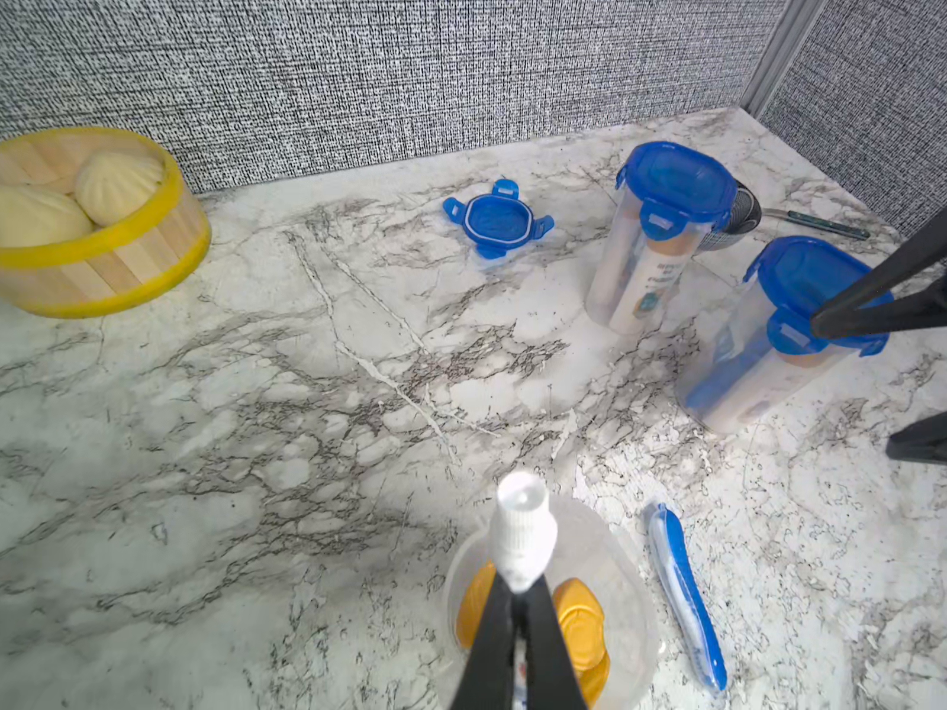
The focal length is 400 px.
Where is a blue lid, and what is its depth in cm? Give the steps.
Pixel: (683, 186)
Edges: (619, 172), (728, 217)
Apparent span = √((728 − 619)² + (217 − 172)²) = 118 px
Physical span ≈ 8.3 cm
Depth = focal length × physical span / apparent span = 400 × 8.3 / 118 = 28.1 cm
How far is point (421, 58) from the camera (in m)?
0.455
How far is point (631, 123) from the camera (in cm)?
61.5
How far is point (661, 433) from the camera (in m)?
0.343
